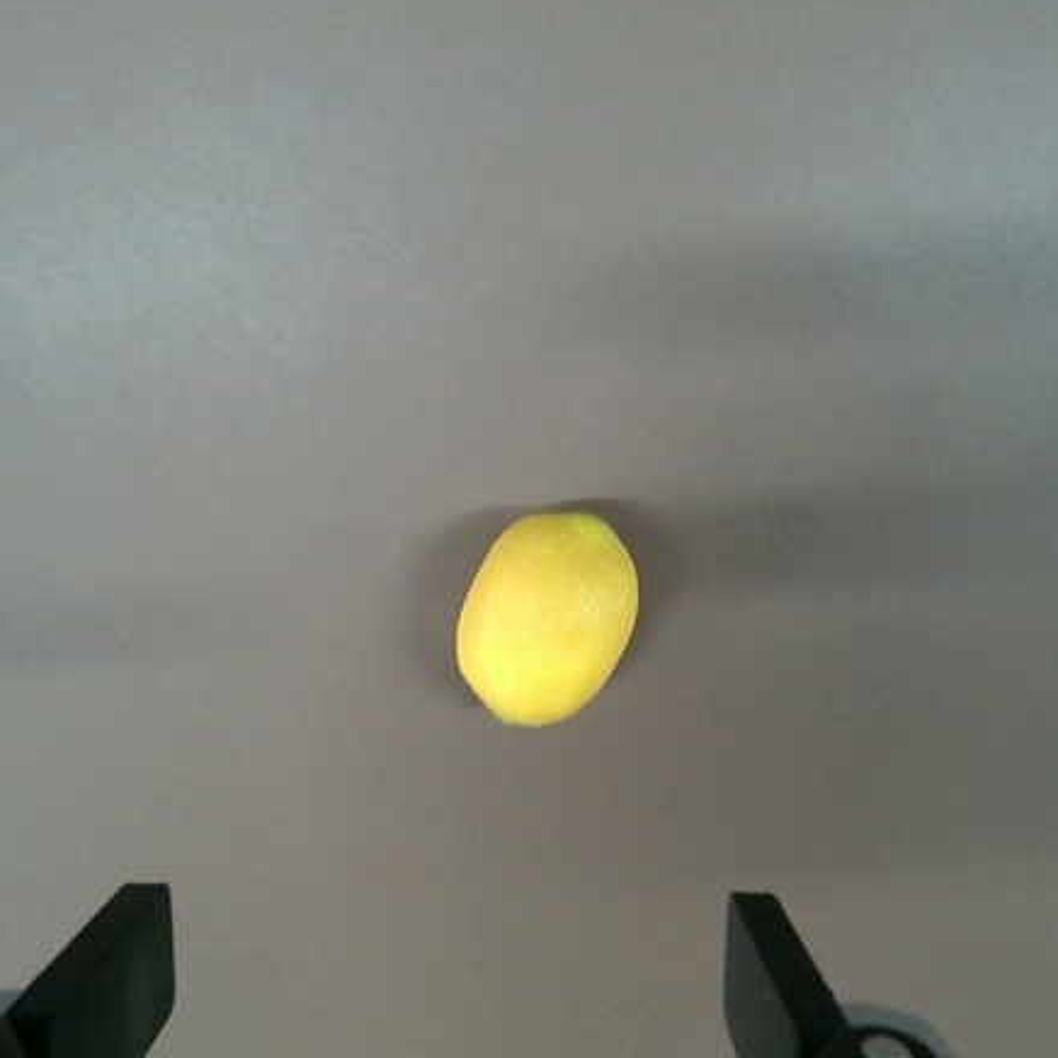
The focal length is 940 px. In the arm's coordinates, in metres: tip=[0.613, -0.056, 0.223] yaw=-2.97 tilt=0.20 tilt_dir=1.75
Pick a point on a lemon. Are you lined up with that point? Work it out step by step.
Lemon: pixel (547, 615)
Going straight down, the gripper lands at: (479, 618)
Offset right in the image: about 0.024 m
Offset up in the image: about 0.004 m
Image right, in the arm's axes = (cos(yaw), sin(yaw)) = (cos(-2.97), sin(-2.97)) = (-0.985, -0.171)
Image up, in the arm's axes = (-sin(yaw), cos(yaw)) = (0.171, -0.985)
Move = offset right * image right + offset up * image up = 0.024 * (-0.985, -0.171) + 0.004 * (0.171, -0.985) = (-0.023, -0.008) m
Target = tip + move = (0.613, -0.056) + (-0.023, -0.008) = (0.590, -0.064) m
Length of the move = sqrt((-0.023)^2 + (-0.008)^2) = 0.024 m
Lined up (within 0.02 m)? 0.024 >= 0.02, so no
